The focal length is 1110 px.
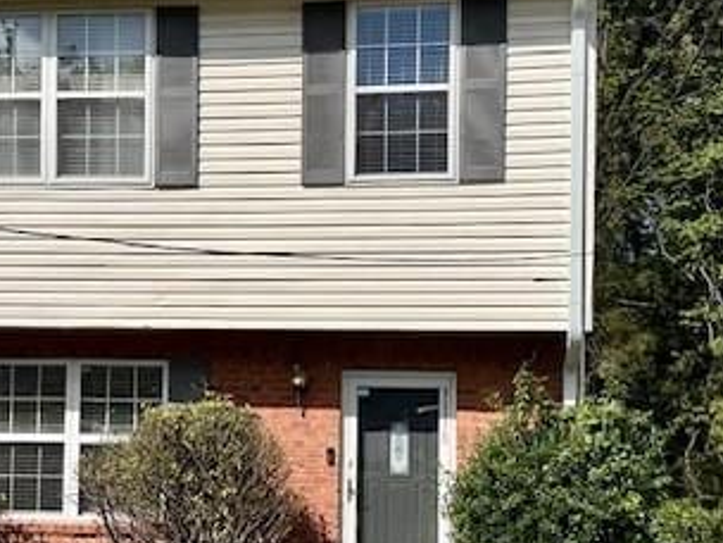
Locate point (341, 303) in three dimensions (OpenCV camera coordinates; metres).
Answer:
(-0.16, 0.26, 8.70)

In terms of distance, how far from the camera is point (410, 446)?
909cm

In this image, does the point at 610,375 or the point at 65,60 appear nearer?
the point at 65,60

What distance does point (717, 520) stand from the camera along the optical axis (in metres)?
11.7

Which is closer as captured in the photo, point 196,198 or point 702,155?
point 196,198

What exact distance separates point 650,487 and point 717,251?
6327mm

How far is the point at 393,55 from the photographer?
8914 mm

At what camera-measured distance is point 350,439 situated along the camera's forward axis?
9.08 meters

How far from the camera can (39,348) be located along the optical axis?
945cm

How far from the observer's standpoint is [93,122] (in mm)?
9209

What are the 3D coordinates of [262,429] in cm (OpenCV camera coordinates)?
(-79, 126, 878)

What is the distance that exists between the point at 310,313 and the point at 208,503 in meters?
1.71

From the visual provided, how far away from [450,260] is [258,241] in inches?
60.6

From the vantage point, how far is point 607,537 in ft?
22.4

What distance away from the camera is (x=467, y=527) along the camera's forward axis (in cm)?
724

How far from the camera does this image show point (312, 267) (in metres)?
8.76

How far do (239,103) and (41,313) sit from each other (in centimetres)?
232

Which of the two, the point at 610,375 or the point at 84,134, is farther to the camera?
the point at 610,375

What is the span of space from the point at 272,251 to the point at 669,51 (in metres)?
8.11

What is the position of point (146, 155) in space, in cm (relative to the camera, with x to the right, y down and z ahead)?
(-174, -93, 907)

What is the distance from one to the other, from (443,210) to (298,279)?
49.3 inches
